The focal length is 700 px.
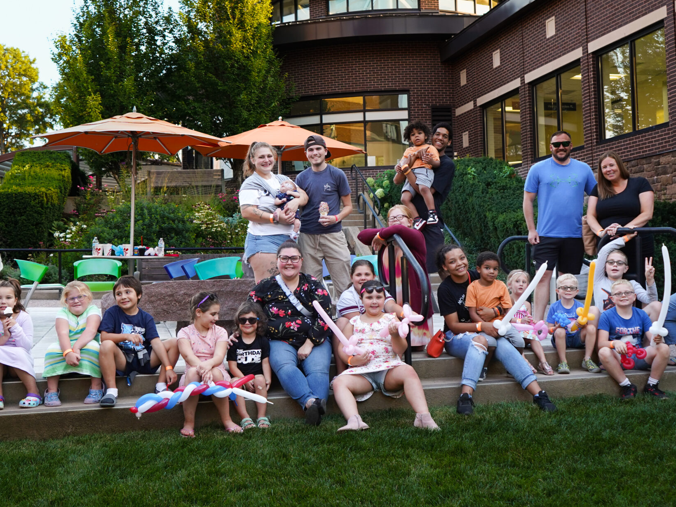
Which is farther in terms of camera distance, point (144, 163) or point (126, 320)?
point (144, 163)

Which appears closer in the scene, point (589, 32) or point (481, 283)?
point (481, 283)

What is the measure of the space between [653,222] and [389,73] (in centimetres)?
1166

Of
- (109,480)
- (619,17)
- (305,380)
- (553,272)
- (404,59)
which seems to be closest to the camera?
(109,480)

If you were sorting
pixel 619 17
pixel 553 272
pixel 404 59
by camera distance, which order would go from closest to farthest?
pixel 553 272 → pixel 619 17 → pixel 404 59

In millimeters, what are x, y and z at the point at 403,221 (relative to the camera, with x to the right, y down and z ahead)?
(582, -281, 6167)

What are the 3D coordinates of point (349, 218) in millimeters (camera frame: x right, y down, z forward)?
(261, -773, 15213)

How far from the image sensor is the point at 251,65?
19.7 metres

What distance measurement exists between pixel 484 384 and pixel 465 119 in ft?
53.1

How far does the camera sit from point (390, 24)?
20128 millimetres

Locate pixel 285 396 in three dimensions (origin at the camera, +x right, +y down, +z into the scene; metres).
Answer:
(-0.38, 1.04, 5.09)

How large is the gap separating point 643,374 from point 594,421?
3.85 ft

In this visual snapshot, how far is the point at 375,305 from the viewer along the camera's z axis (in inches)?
199

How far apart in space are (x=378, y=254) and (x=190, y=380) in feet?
7.13

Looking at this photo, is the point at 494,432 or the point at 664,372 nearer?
the point at 494,432

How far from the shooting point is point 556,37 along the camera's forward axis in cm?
1566

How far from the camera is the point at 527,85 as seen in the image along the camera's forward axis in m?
16.9

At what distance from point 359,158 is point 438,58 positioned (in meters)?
3.86

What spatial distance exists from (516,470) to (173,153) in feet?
30.3

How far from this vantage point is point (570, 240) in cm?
606

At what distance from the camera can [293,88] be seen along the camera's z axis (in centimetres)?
2129

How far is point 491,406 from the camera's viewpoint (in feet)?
16.6

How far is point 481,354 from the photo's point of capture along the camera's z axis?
517 cm
